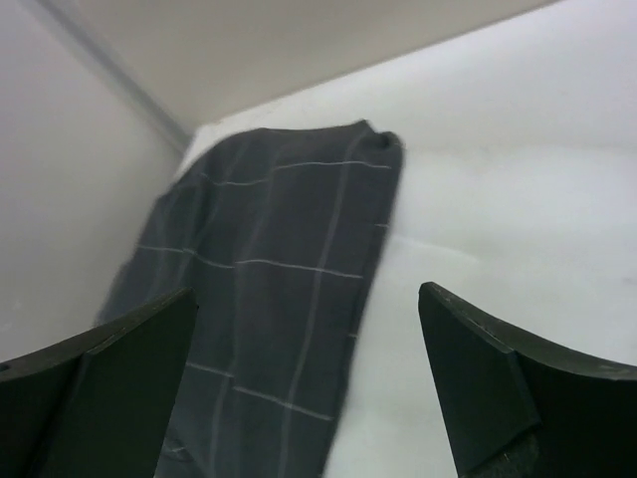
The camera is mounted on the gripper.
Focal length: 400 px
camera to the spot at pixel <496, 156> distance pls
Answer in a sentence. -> Seen from the camera, the spot at pixel <496, 156> lies at a depth of 39.6 cm.
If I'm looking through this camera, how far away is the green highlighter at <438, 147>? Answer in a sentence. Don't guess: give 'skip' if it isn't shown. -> skip
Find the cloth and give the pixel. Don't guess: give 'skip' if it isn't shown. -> <270, 300>
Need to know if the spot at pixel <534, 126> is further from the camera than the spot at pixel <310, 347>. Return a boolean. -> true
